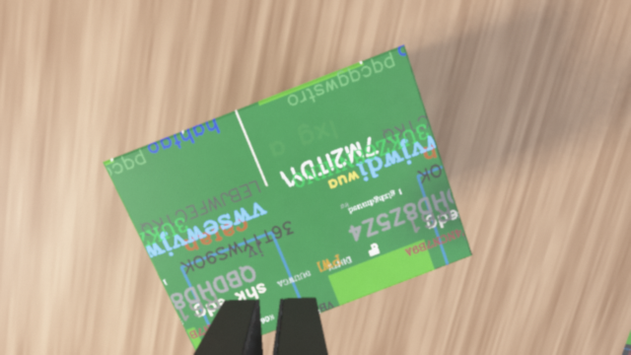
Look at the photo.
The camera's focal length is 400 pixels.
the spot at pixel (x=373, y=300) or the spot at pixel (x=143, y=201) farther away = The spot at pixel (x=373, y=300).
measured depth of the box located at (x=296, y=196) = 125 millimetres.
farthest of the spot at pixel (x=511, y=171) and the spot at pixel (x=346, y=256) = The spot at pixel (x=511, y=171).
